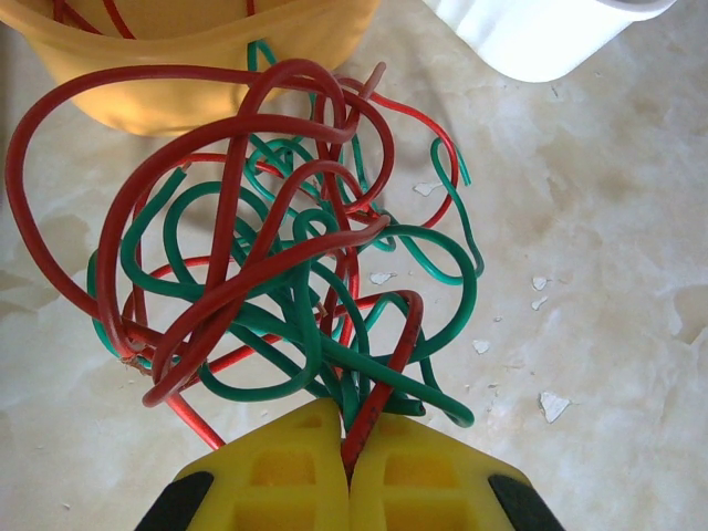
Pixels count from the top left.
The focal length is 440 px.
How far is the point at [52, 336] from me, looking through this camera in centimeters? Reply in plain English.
Estimated at 15.2 cm.
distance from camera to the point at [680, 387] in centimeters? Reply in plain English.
I'd estimate 21.5 cm.
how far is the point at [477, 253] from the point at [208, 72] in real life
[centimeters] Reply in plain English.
That's roughly 14.0 cm.
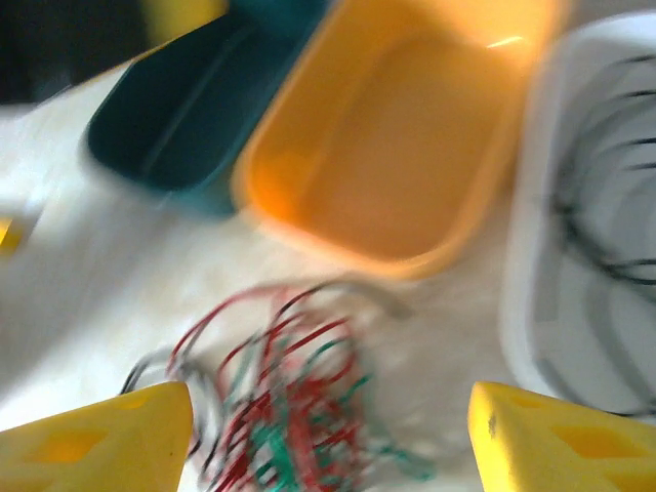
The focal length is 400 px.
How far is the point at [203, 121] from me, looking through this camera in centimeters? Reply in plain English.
Estimated at 40.1 cm.
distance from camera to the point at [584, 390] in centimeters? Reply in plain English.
I'd estimate 22.8 cm.
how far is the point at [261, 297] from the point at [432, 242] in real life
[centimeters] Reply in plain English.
That's roughly 13.4 cm.
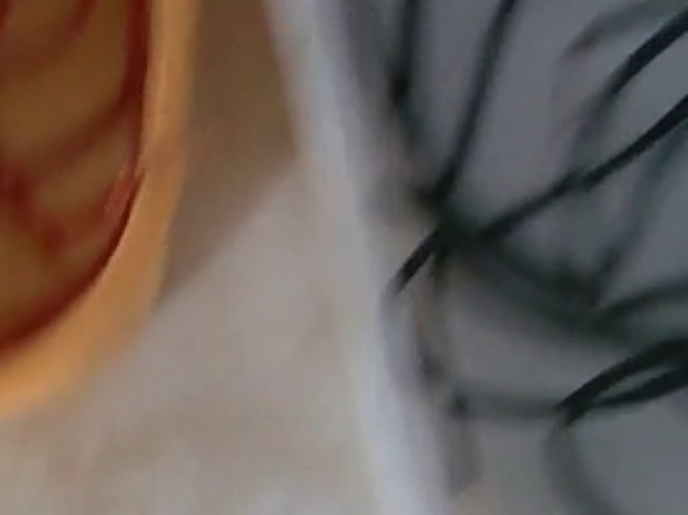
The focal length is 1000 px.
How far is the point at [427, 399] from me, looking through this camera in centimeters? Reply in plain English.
Estimated at 22.2 cm.
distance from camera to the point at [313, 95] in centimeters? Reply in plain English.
I'd estimate 17.6 cm.
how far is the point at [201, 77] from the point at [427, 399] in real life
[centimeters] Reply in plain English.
That's roughly 9.4 cm.
